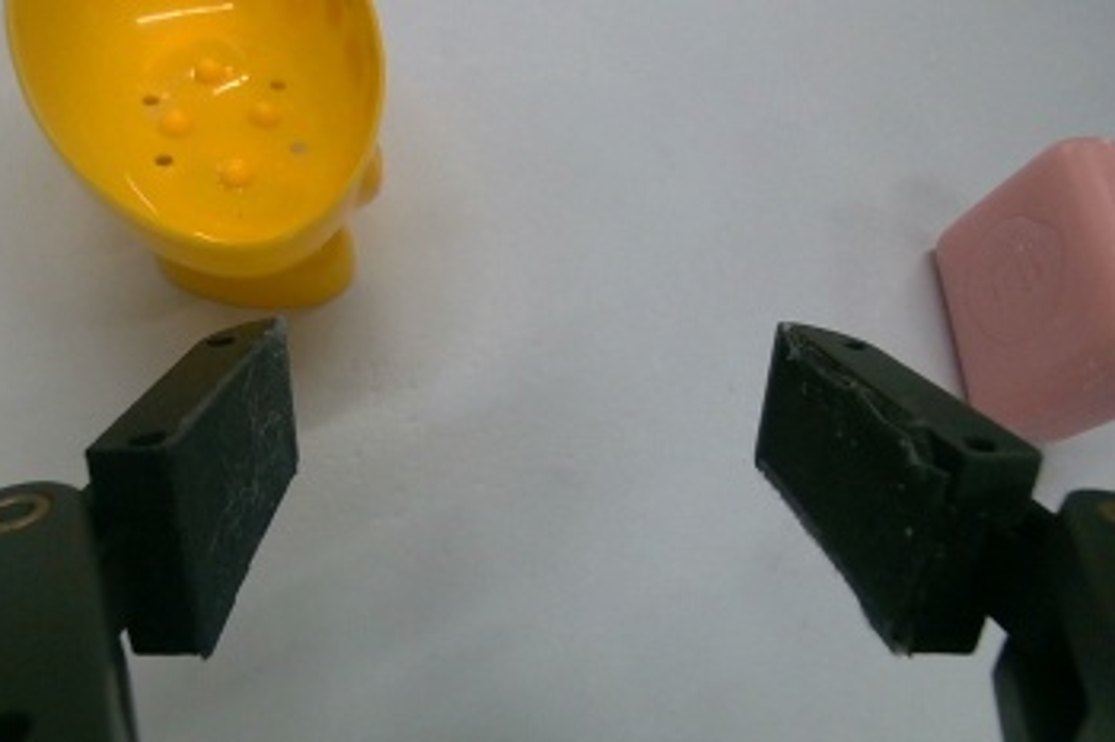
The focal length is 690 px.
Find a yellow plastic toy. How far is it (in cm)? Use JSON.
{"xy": [205, 100], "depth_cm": 17.6}
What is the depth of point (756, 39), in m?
0.281
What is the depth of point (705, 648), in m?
0.159
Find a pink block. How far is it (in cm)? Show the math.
Position in the image: (1049, 259)
Edges: (1048, 151), (1048, 437)
Size in pixels = 437 − 151 = 286 px
Actual size ≈ 8.3 cm
Distance from the camera = focal length × actual size / size in pixels = 690 × 8.3 / 286 = 20.0 cm
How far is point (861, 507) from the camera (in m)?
0.085
